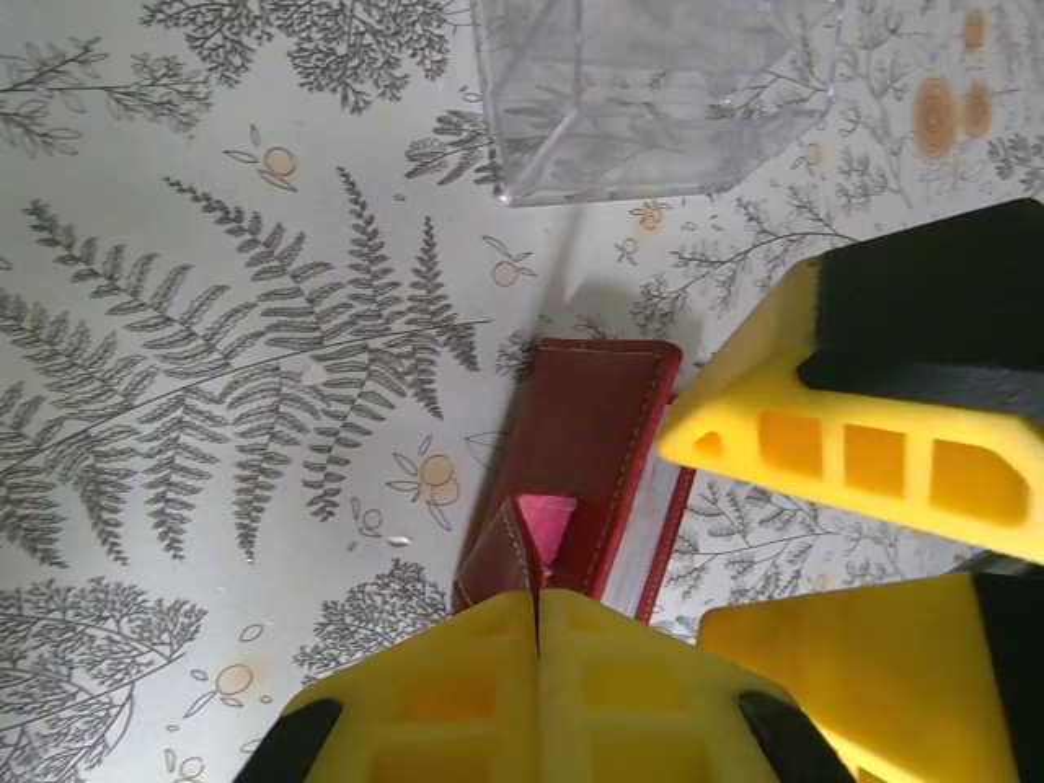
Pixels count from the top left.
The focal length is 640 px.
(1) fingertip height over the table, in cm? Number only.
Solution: 11.0
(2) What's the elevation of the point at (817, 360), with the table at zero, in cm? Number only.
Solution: 13.3
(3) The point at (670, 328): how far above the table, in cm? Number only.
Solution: 0.0
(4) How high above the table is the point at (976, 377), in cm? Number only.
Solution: 15.0
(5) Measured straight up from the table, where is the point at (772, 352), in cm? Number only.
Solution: 12.7
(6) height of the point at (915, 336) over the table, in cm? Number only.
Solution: 14.2
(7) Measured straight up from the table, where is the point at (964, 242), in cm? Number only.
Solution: 13.6
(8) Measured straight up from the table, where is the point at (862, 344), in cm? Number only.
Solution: 13.8
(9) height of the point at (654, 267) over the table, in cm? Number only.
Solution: 0.0
